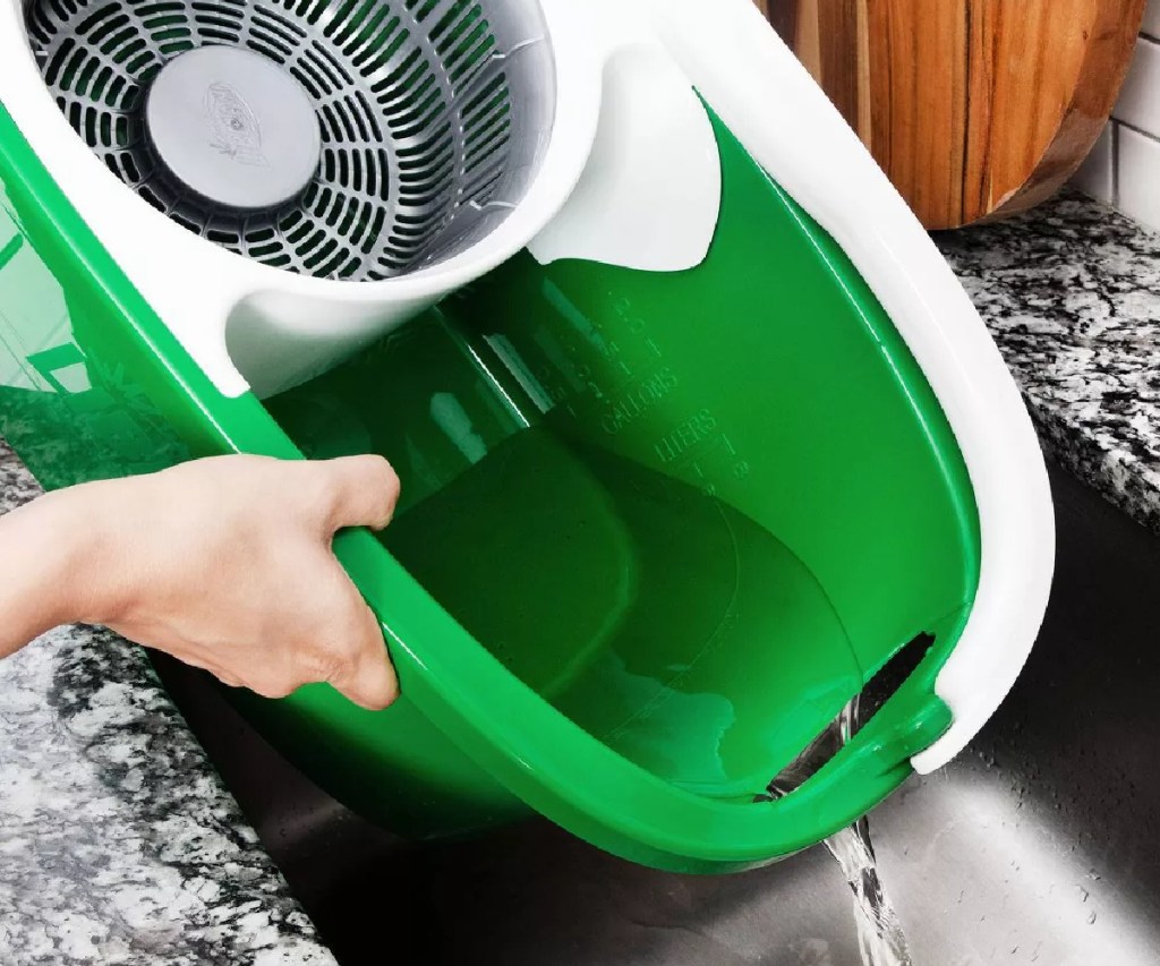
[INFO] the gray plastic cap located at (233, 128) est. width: 8.5 centimetres
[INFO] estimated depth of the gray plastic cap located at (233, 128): 92.1 centimetres
